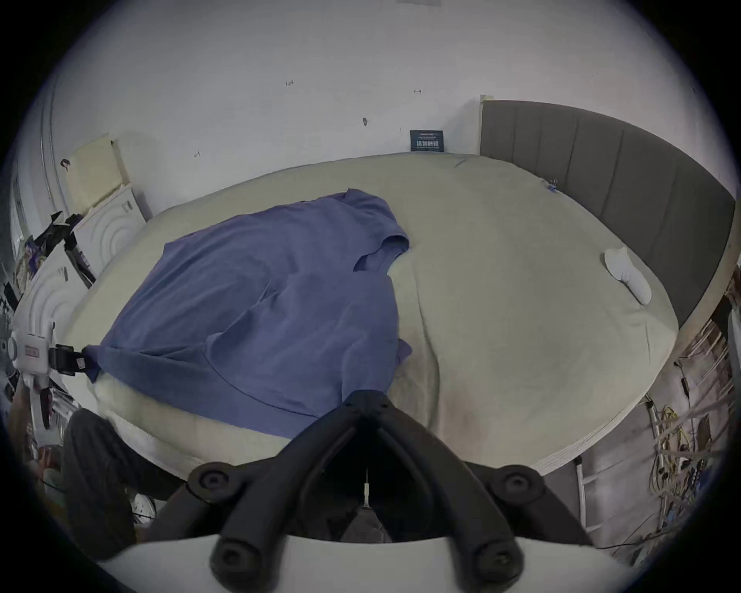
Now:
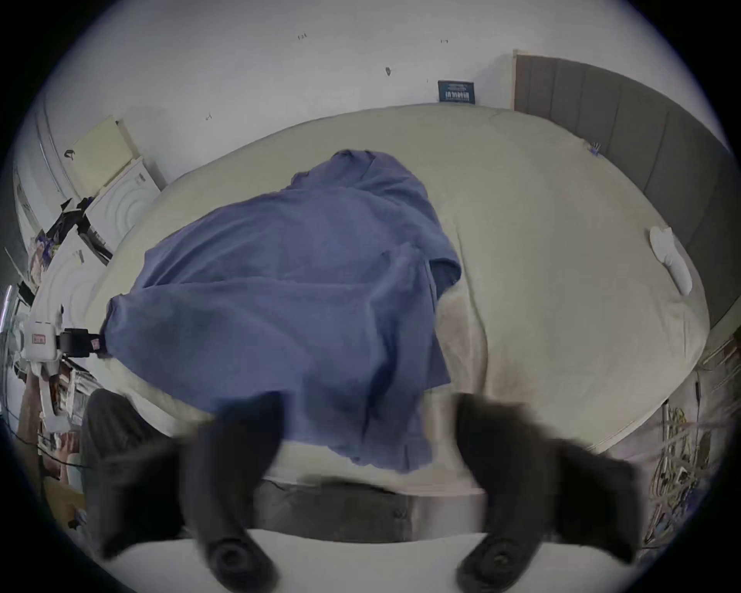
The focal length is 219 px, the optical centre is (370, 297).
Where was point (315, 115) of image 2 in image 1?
[297, 161]
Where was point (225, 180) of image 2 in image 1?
[211, 221]
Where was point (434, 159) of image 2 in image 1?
[400, 210]
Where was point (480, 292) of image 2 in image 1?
[433, 328]
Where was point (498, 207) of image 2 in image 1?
[453, 252]
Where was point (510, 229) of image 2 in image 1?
[462, 271]
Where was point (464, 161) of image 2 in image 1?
[426, 211]
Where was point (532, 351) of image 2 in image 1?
[480, 374]
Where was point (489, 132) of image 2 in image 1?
[453, 179]
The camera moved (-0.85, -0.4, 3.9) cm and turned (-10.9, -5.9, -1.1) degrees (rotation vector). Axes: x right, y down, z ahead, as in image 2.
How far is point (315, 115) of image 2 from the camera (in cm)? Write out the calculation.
In image 1: (297, 161)
Lens distortion: too large to triangulate
Depth by eye ≈ 81.1 cm
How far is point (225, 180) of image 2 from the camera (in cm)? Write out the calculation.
In image 1: (211, 221)
Lens distortion: too large to triangulate
Depth by eye ≈ 50.1 cm
